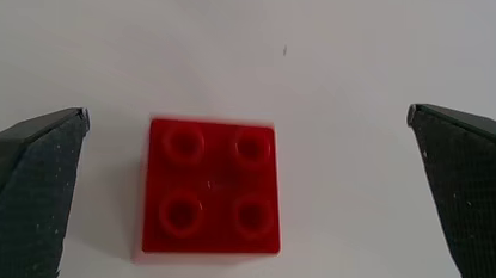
1. Find the true width of the red cube.
A) 3.2 centimeters
B) 6.4 centimeters
A
2. What depth does the camera see the red cube at?
A) 5.1 centimeters
B) 24.6 centimeters
C) 54.1 centimeters
D) 11.2 centimeters
D
